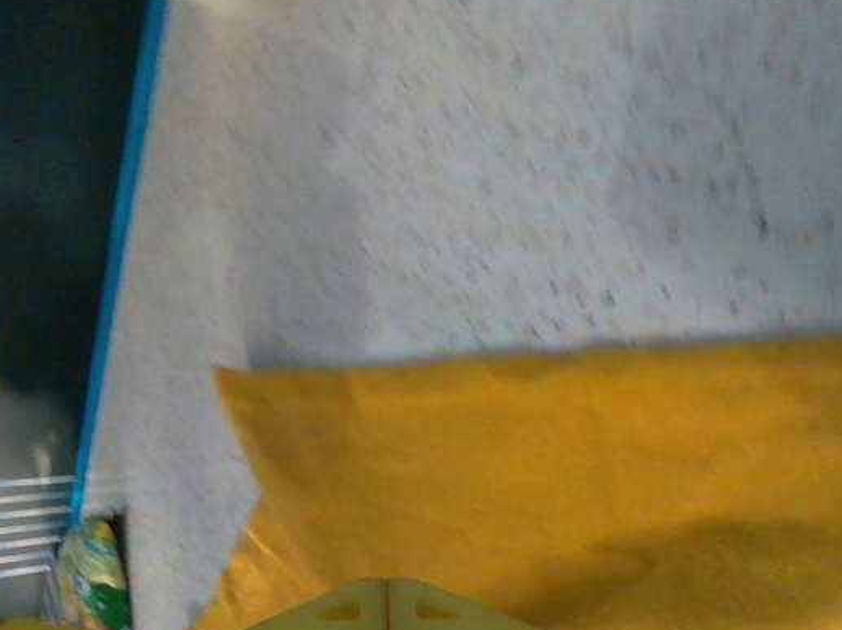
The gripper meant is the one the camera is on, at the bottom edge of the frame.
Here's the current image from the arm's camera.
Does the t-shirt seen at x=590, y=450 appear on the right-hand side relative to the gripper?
yes
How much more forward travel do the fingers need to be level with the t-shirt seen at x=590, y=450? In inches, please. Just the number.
2.5
